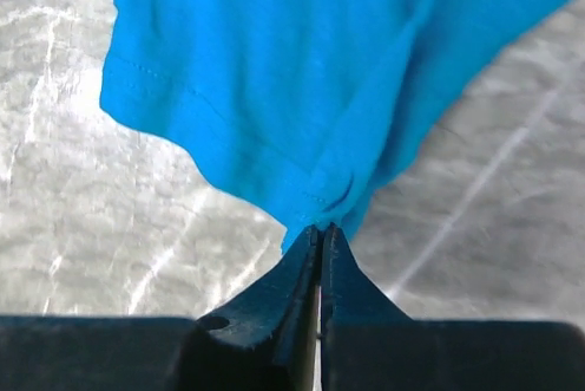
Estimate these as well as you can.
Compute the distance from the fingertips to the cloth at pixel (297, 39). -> around 6.6 cm
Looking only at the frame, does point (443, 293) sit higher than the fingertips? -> no
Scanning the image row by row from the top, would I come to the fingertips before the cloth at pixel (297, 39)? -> no
